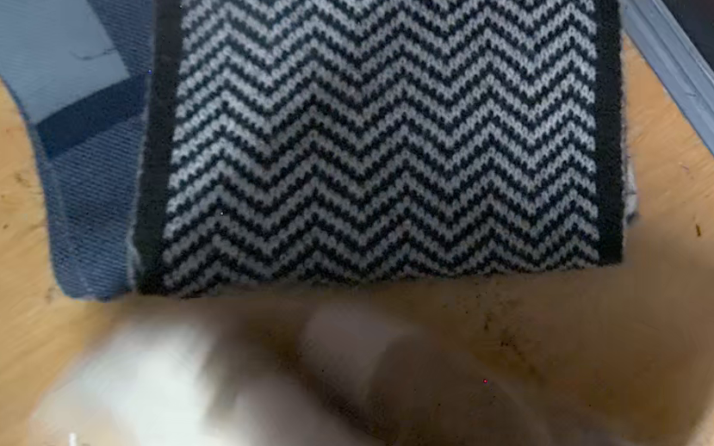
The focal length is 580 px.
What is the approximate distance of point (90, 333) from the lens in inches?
13.82

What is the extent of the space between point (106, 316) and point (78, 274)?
2.9cm

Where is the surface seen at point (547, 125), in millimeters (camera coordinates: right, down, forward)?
(96, -46, 276)

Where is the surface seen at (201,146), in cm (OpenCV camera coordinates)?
(-7.1, -3.6, 30.6)

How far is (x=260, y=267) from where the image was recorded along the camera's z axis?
0.980 feet

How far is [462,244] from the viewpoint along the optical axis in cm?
28.6

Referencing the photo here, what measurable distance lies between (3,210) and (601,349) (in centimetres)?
32.9

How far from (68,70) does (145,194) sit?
79 millimetres

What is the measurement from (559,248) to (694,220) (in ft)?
0.254

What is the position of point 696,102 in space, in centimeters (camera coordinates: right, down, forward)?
(18.5, -6.1, 28.0)

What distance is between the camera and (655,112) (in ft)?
0.934

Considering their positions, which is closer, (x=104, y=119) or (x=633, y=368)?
(x=633, y=368)

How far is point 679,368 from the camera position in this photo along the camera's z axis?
0.890 feet

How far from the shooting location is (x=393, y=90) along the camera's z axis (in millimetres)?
293

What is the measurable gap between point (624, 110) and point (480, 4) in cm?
9.2

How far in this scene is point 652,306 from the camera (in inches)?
10.89

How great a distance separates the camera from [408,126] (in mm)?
290

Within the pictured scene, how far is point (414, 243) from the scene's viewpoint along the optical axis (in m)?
0.289

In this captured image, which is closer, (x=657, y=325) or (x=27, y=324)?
(x=657, y=325)

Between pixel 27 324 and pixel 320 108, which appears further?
pixel 27 324

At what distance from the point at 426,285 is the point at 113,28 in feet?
0.663
